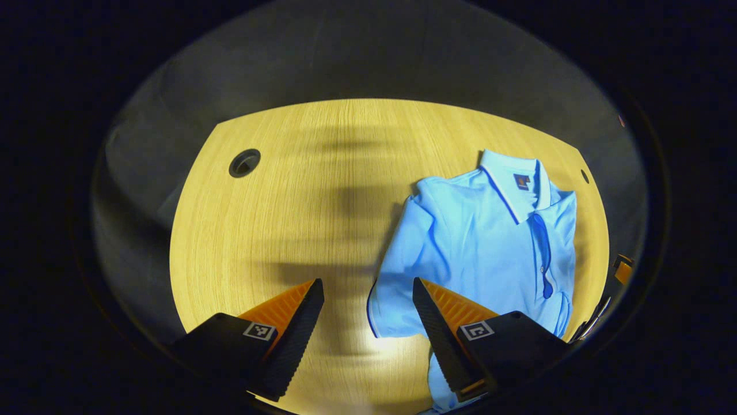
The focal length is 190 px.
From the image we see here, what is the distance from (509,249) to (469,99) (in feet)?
1.06

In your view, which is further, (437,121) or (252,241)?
(437,121)

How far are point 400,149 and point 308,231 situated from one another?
6.60 inches

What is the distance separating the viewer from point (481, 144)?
24.8cm

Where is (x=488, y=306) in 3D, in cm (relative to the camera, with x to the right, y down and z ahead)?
(14.3, 12.8, 15.5)

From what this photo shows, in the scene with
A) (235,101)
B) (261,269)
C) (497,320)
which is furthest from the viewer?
(235,101)

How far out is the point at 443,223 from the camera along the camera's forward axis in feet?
0.59

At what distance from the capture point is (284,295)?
10.9 centimetres

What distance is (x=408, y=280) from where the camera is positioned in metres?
0.17

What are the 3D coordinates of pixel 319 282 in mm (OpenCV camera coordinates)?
(-41, 69, 143)

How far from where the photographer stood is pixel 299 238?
191mm

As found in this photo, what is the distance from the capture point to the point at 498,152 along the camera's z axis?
0.804 feet

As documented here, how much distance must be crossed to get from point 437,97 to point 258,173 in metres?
0.34

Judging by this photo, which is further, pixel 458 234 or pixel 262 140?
pixel 262 140

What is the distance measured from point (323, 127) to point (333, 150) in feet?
0.19

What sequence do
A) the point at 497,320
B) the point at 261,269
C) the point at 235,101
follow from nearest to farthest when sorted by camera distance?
the point at 497,320
the point at 261,269
the point at 235,101

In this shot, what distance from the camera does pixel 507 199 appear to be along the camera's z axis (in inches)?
7.75

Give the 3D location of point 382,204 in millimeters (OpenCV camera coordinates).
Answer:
(17, -9, 206)

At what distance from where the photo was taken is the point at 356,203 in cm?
20.6

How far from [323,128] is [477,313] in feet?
0.99

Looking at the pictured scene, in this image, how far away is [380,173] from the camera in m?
0.22

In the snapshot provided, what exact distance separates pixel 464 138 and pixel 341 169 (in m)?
0.21

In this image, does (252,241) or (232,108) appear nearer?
(252,241)
